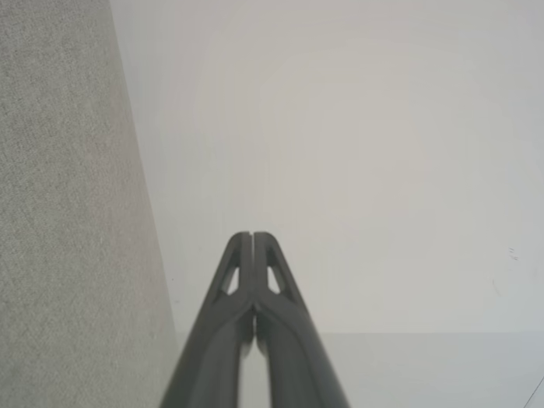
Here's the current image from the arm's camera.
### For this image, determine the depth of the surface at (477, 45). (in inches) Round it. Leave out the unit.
17

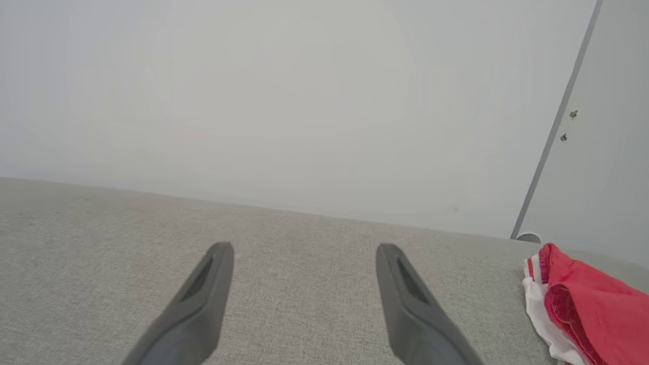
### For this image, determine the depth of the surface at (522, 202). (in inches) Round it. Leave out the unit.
23

